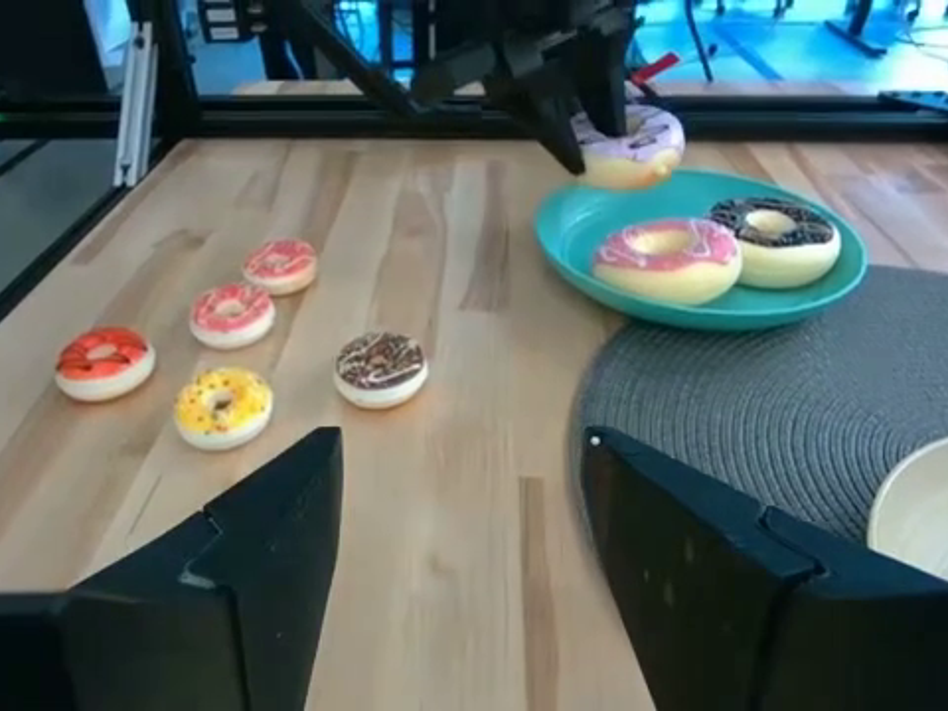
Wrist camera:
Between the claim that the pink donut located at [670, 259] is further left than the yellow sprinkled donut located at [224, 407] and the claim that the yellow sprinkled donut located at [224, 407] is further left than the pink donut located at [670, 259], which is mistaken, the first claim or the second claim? the first claim
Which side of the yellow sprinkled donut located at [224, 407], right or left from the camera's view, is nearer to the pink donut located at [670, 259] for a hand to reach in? right
